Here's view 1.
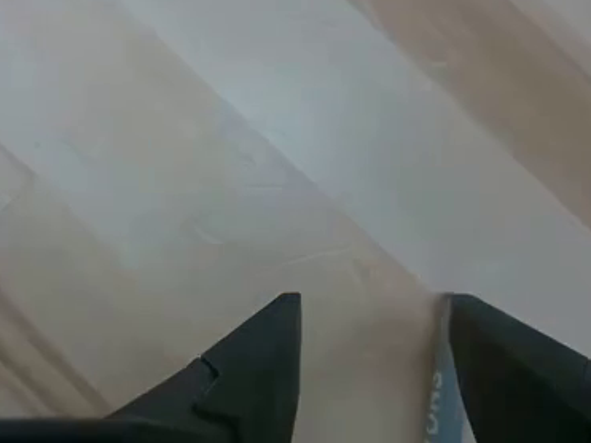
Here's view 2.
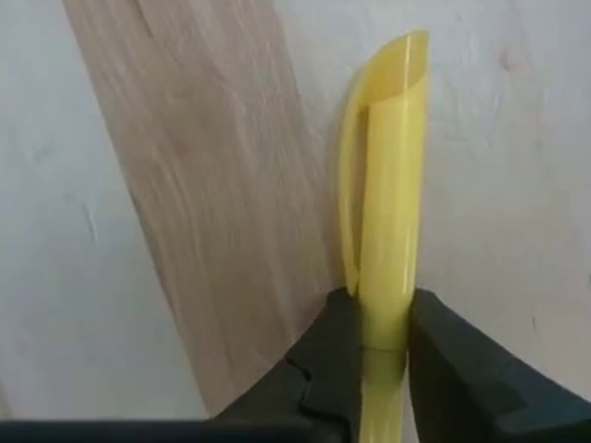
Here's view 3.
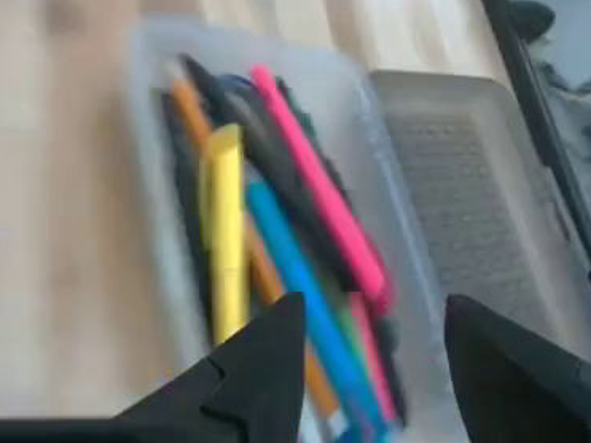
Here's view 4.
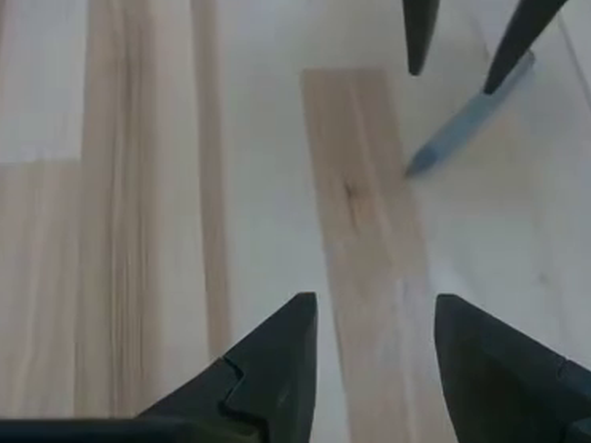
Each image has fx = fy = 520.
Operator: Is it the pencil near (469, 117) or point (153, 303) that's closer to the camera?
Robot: point (153, 303)
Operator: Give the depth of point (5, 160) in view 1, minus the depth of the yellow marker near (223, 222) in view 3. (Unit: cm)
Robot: -8.6 centimeters
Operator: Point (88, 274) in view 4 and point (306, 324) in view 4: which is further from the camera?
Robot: point (88, 274) in view 4
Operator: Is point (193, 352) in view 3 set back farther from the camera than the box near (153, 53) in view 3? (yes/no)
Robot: no
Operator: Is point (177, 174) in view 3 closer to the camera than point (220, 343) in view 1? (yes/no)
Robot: no
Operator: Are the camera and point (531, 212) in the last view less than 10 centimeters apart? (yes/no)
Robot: no
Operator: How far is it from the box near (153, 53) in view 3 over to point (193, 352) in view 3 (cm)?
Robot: about 14.8 centimeters
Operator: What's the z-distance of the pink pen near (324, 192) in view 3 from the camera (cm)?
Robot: about 24.8 centimeters
